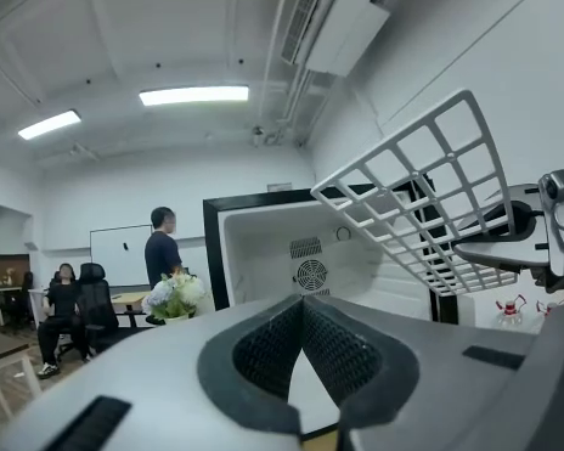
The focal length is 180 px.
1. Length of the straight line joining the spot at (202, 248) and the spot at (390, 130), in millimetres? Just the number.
3036
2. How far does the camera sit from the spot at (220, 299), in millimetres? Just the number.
252
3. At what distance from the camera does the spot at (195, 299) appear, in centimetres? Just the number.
51
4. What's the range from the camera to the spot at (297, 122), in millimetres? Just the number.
2848
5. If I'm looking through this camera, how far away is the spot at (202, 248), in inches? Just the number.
114
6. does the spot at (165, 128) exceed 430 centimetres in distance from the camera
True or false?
False.
